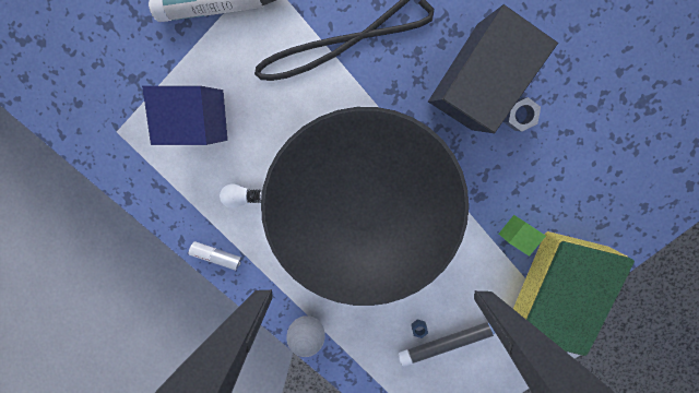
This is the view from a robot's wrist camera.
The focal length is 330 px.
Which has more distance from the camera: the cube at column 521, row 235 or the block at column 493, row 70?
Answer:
Looks like the cube.
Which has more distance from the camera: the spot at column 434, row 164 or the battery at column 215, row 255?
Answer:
Looks like the battery at column 215, row 255.
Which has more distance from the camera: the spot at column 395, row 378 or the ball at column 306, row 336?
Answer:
Looks like the spot at column 395, row 378.
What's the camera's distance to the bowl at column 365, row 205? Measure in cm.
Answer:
About 32.8 centimetres.
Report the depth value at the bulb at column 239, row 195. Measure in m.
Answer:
The camera is 0.311 metres from the bulb at column 239, row 195.
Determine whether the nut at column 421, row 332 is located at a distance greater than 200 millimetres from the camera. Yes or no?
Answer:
Yes.
